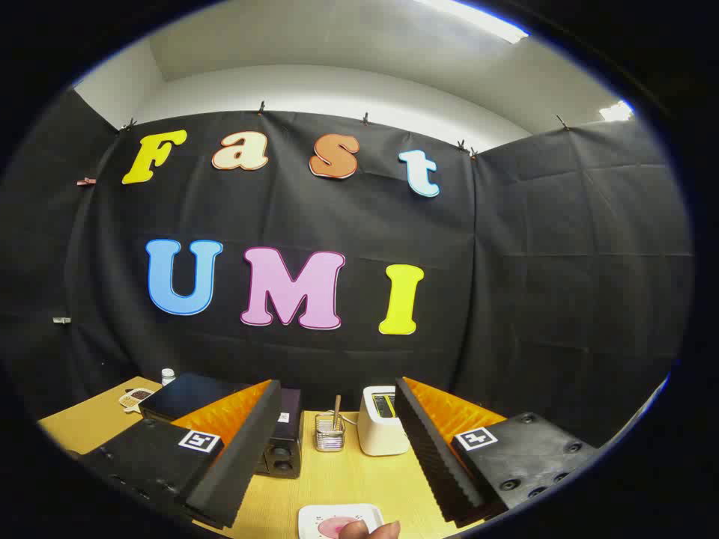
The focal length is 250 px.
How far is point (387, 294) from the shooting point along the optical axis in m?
0.901

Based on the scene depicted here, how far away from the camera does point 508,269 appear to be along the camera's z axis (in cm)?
88.2

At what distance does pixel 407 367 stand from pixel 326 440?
514mm

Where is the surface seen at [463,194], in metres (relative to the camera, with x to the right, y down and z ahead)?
(0.485, -0.402, 1.021)

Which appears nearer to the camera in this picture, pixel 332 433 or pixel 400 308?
pixel 332 433

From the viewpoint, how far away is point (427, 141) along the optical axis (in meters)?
0.991

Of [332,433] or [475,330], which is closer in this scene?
[332,433]

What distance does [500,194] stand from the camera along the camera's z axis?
0.935 m

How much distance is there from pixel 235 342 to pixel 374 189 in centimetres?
83.4

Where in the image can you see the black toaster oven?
(207, 409)

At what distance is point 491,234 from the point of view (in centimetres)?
96.5

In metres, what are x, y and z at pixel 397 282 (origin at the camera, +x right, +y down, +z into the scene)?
(0.142, 0.055, 0.912)

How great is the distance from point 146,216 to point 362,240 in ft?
2.904

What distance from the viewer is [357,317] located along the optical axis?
2.852 feet

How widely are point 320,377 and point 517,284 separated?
34.52 inches

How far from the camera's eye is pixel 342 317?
0.856 meters

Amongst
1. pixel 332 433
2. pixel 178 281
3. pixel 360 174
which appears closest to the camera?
pixel 332 433

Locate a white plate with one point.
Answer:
(317,516)

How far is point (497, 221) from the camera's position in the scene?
0.946 meters
